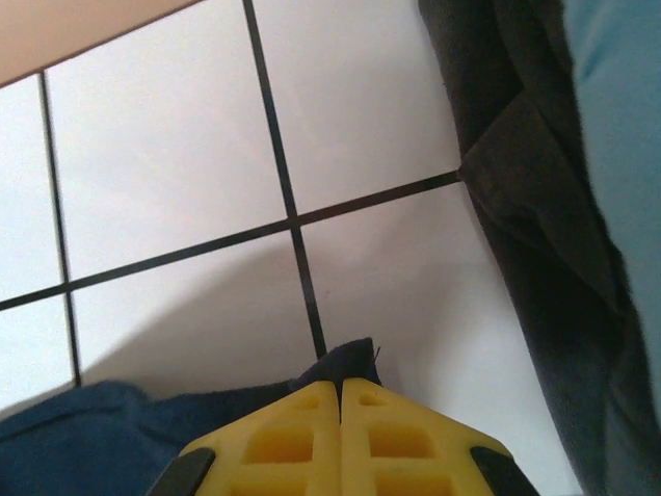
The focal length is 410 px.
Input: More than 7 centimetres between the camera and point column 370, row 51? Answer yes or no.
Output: yes
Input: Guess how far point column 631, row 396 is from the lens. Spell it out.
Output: nine centimetres
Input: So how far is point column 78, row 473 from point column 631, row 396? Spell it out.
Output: eighteen centimetres
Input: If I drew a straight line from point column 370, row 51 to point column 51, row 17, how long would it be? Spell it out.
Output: thirteen centimetres
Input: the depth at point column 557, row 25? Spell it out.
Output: ten centimetres
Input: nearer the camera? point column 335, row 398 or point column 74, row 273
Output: point column 335, row 398
